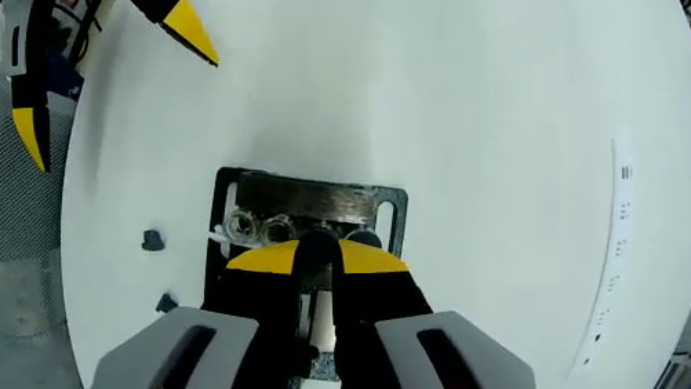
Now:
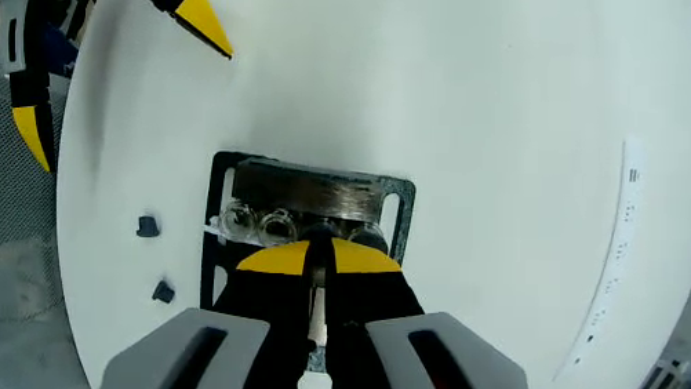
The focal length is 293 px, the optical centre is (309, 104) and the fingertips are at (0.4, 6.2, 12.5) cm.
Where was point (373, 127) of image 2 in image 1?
[365, 139]
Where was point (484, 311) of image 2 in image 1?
[487, 312]
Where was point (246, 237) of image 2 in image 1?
[248, 242]
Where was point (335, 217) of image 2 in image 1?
[332, 220]
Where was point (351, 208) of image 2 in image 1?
[346, 212]
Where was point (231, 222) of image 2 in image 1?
[234, 229]
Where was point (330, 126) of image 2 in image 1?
[324, 139]
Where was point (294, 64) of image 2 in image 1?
[287, 82]
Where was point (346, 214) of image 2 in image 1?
[343, 217]
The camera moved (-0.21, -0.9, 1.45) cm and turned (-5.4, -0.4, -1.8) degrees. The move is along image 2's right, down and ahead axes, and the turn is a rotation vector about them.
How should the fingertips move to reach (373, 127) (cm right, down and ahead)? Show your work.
Match in image 1: (365, 139)
Lens distortion: small
Without the rotation = (365, 139) rotated by (5.4, 0.4, 1.8) degrees = (366, 113)
Shift in y = 113 - 127 = -14 px
Pixels from centre = 113 - 104 = 9 px
Depth = (focal length · move down - pixels from centre · move ahead) / shift = (293 · (-0.9) - 9 · 1.45) / (-14) = (-263.7 - 13.05) / (-14) = -276.75 / (-14) = 19.8 cm
Right of the camera = (x - centre x) · depth / focal length = (373 - 309) · 19.8 / 293 = 4.3 cm
Down from the camera = (y - centre y) · depth / focal length = (127 - 104) · 19.8 / 293 = 1.6 cm
From the fingertips = (right, down, depth) - fingertips = (4.3, 1.6, 19.8) - (0.4, 6.2, 12.5) = (3.9, -4.6, 7.3) cm
Between the fingers? no
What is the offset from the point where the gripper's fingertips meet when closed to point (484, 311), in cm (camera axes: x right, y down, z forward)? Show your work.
Match in image 1: (487, 312)
Lens distortion: large, but it mostly cancels out here
Without the rotation = (487, 312) rotated by (5.4, 0.4, 1.8) degrees = (473, 279)
Shift in y = 279 - 311 = -32 px
Pixels from centre = 279 - 104 = 175 px
Depth = (focal length · move down - pixels from centre · move ahead) / shift = (293 · (-0.9) - 175 · 1.45) / (-32) = (-263.7 - 253.75) / (-32) = -517.45 / (-32) = 16.2 cm
Right of the camera ≈ 14.3 cm
Down from the camera ≈ 16.9 cm
From the fingertips = (right, down, depth) - fingertips = (14.3, 16.9, 16.2) - (0.4, 6.2, 12.5) = (13.9, 10.7, 3.7) cm
Between the fingers? no
